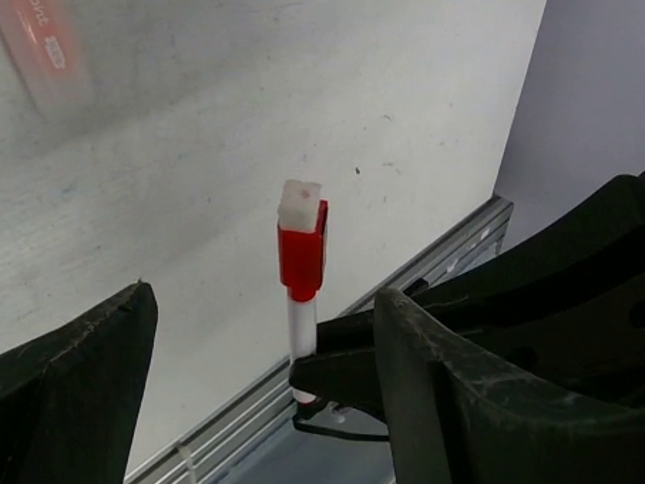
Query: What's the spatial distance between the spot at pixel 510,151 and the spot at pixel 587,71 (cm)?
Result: 13.4 centimetres.
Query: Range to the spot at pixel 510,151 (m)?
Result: 0.709 metres.
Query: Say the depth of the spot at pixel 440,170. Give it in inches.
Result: 21.3 inches.
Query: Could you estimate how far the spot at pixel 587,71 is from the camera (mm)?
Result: 602 millimetres.
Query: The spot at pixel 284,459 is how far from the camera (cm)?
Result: 59.1 centimetres.
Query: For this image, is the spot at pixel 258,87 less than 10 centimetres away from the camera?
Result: No.
